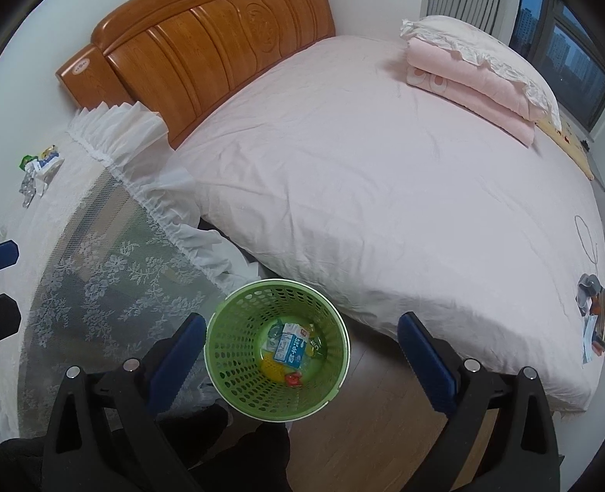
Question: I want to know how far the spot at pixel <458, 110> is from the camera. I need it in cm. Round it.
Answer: Approx. 70cm

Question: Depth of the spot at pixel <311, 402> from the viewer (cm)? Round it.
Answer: Approx. 37cm

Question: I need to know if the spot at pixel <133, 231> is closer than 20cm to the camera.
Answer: No

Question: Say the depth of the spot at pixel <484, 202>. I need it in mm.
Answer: Approx. 511mm

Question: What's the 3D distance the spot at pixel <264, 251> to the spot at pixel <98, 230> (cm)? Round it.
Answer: Approx. 37cm

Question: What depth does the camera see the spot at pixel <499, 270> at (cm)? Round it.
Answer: Approx. 43cm

